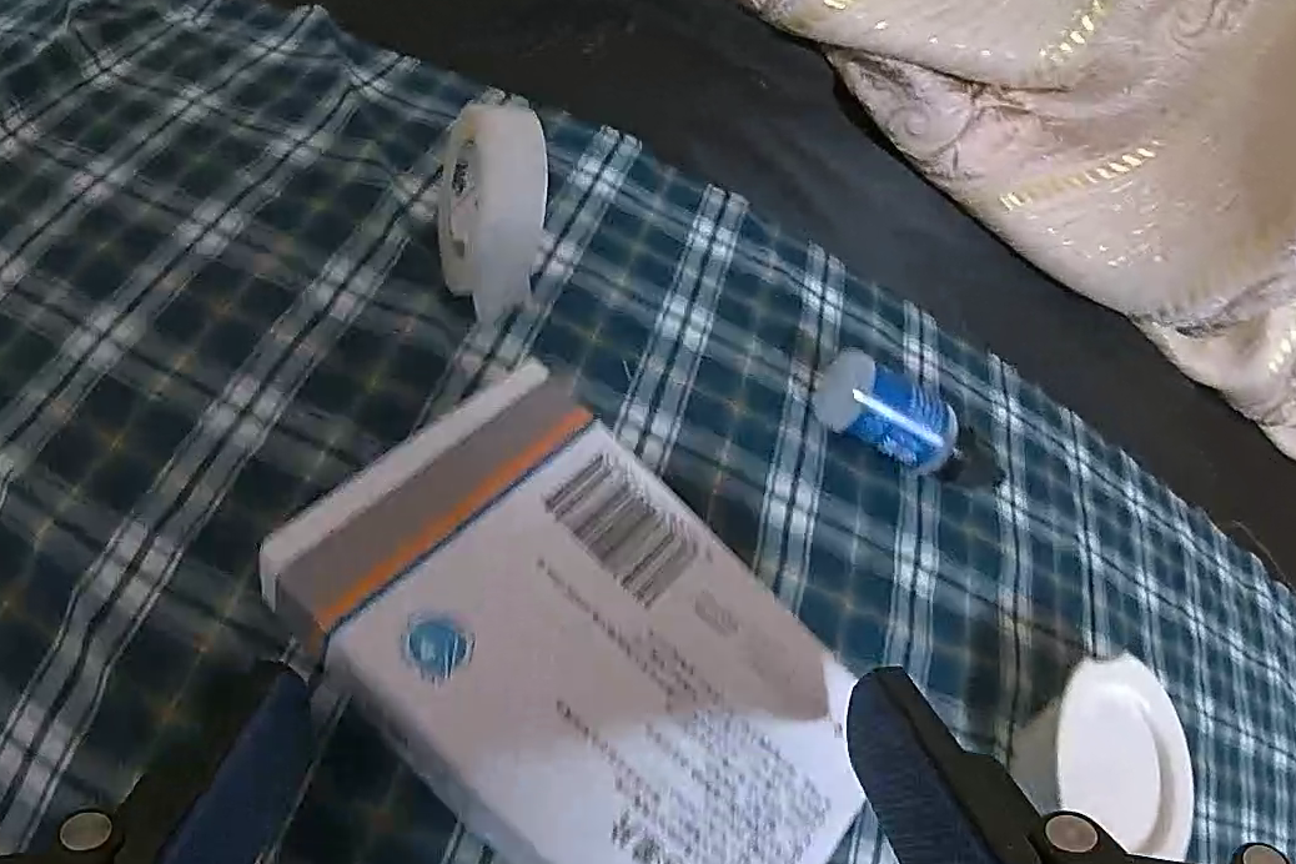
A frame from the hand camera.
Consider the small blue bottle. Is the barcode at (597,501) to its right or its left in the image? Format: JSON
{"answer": "left"}
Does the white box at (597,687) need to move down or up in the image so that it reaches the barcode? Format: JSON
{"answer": "up"}
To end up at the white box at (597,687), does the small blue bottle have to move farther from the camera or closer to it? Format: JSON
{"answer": "closer"}
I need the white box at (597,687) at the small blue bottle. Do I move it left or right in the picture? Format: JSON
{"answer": "right"}
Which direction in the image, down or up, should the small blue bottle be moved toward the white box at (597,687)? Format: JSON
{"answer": "down"}
